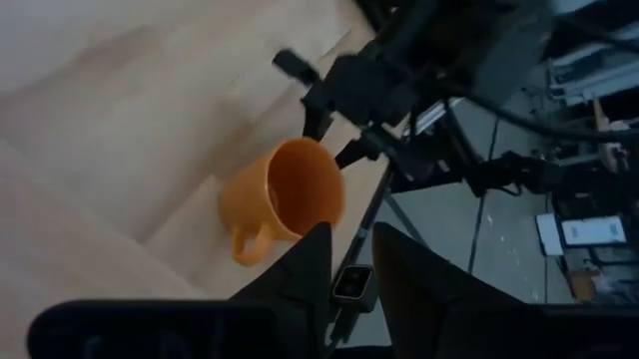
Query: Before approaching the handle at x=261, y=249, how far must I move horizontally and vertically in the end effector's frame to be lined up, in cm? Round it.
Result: left by 6 centimeters / down by 8 centimeters
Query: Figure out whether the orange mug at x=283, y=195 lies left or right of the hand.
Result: left
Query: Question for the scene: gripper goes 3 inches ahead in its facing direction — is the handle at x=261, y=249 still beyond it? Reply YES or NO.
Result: YES
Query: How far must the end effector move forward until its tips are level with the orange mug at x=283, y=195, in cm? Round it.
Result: around 23 centimeters
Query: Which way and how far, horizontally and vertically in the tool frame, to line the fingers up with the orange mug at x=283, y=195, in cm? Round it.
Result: left by 5 centimeters / down by 8 centimeters
